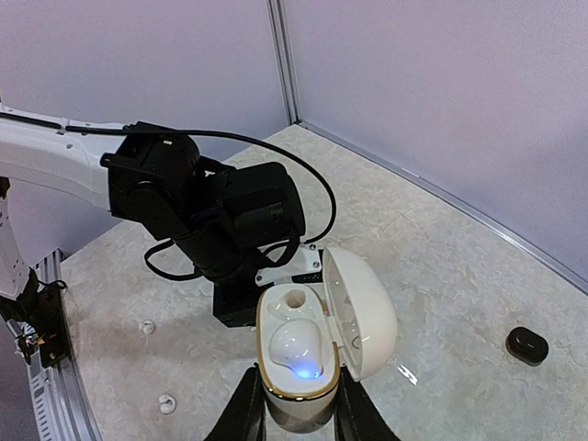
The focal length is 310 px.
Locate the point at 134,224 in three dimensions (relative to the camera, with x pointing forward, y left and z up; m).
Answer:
(0.633, 0.356, -0.012)

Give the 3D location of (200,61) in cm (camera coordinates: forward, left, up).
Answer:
(63.0, 21.5, 36.1)

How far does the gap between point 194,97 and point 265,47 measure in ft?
0.733

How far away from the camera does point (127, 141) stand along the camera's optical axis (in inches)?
8.92

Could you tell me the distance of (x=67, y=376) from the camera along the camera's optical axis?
385 millimetres

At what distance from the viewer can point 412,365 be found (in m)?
0.354

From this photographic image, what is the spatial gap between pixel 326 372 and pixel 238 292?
271mm

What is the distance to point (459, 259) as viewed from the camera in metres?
0.454

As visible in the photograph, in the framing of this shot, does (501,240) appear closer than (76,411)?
No

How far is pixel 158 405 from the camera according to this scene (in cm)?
35.3

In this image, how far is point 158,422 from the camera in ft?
1.099

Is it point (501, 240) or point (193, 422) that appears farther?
point (501, 240)

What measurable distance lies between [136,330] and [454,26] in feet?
2.284

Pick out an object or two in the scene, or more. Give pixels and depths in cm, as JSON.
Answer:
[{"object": "white case", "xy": [287, 390], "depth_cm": 7.1}]

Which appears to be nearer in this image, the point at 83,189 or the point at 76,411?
the point at 83,189

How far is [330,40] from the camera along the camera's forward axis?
1.971ft

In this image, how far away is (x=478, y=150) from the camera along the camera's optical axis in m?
0.468

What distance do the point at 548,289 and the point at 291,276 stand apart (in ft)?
1.357
